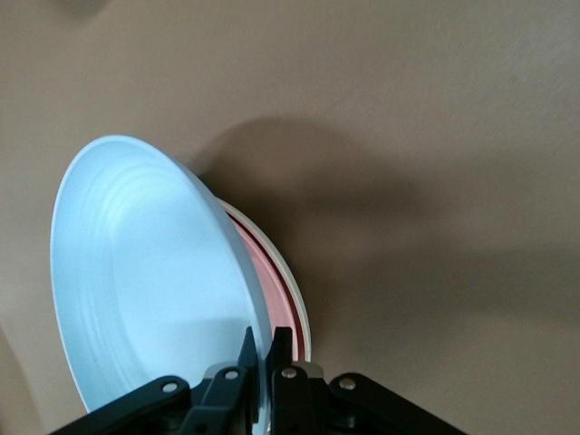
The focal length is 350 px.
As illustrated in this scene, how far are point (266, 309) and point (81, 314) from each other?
16.6 centimetres

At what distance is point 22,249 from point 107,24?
1.016ft

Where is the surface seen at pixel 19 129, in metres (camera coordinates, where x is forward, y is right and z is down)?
(0.358, -0.281, -0.093)

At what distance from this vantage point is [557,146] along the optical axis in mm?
147

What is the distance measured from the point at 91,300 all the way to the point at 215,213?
0.516 feet

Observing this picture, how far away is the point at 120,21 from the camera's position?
25.5cm

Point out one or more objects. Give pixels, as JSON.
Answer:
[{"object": "beige plate", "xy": [288, 275]}]

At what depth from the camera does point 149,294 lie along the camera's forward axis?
0.723ft

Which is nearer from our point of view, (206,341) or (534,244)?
(534,244)

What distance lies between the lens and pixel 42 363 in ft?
1.58

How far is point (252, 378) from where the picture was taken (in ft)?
0.40

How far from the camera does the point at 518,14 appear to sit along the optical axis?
0.469ft

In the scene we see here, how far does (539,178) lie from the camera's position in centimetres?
15.3

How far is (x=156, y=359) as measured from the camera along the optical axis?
0.23 meters

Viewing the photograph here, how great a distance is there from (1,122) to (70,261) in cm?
25.6

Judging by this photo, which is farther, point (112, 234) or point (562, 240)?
point (112, 234)

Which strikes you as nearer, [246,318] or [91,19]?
[246,318]

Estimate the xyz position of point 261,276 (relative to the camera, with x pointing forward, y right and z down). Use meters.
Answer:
(0.206, -0.018, 0.034)
